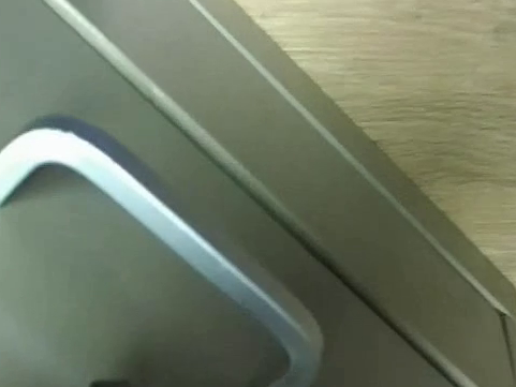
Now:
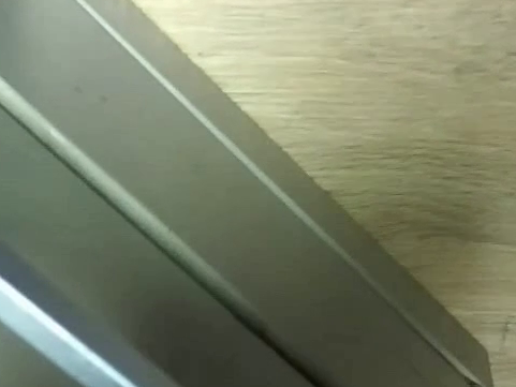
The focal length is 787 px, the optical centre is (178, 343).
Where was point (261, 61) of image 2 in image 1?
[317, 22]
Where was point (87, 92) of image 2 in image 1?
[177, 54]
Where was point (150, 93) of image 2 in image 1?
[225, 54]
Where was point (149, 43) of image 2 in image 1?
[219, 7]
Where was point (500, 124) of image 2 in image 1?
out of view
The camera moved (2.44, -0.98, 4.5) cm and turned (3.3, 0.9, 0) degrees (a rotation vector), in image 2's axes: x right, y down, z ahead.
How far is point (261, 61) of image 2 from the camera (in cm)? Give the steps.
Same point in image 1: (317, 22)
Lens distortion: small
Corrected for the turn = (317, 22) rotated by (-3.3, -0.9, 0) degrees = (301, 74)
Parallax in x = 301 - 261 = 40 px
Pixels from centre = 301 - 178 = 123 px
Depth = (focal length × move right - pixels from centre × move ahead) / parallax = (787 × 2.44 - 123 × 4.5) / 40 = (1920.28 - 553.5) / 40 = 1366.78 / 40 = 34.2 cm
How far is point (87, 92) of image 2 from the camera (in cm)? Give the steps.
Same point in image 1: (177, 54)
Lens distortion: small
Corrected for the turn = (177, 54) rotated by (-3.3, -0.9, 0) degrees = (165, 104)
Parallax in x = 165 - 87 = 78 px
Pixels from centre = 165 - 178 = -13 px
Depth = (focal length × move right - pixels from centre × move ahead) / parallax = (787 × 2.44 - (-13) × 4.5) / 78 = (1920.28 - (-58.5)) / 78 = 1978.78 / 78 = 25.4 cm
